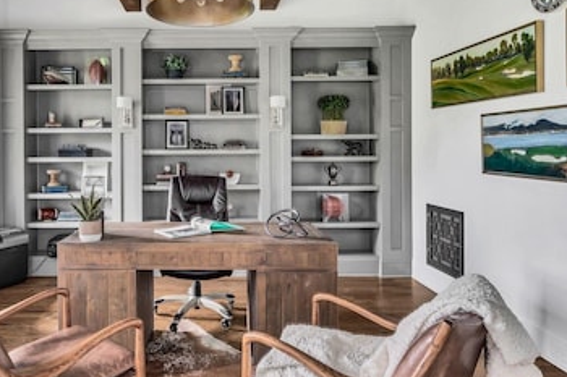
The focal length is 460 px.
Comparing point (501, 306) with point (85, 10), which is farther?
point (85, 10)

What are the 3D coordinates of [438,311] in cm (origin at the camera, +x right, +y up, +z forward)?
(46, -38, 159)

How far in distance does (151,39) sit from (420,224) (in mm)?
3192

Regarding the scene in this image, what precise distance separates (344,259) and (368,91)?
1786mm

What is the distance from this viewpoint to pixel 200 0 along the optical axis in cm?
210

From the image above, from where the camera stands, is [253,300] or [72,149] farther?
[72,149]

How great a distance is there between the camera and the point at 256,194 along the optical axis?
4999mm

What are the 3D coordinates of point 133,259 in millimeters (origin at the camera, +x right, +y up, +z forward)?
(-812, -384, 2390)

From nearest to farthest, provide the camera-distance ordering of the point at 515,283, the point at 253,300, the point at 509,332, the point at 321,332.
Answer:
1. the point at 509,332
2. the point at 321,332
3. the point at 253,300
4. the point at 515,283

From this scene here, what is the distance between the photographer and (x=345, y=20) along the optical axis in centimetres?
498

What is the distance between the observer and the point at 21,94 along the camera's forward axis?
4146 mm

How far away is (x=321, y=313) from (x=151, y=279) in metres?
1.11

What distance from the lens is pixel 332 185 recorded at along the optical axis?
485 centimetres

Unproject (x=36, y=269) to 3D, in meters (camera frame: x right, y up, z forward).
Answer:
(-2.52, -0.83, 4.34)

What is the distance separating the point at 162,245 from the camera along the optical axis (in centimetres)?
245

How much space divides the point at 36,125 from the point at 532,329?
4539 mm

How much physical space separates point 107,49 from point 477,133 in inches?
136

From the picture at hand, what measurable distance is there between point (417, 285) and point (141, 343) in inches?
134

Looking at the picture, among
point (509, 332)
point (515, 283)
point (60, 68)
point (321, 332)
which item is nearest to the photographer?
point (509, 332)

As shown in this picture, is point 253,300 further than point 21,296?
No

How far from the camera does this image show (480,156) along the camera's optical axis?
12.4ft

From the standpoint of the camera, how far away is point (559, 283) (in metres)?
3.06

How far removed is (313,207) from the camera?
16.7ft
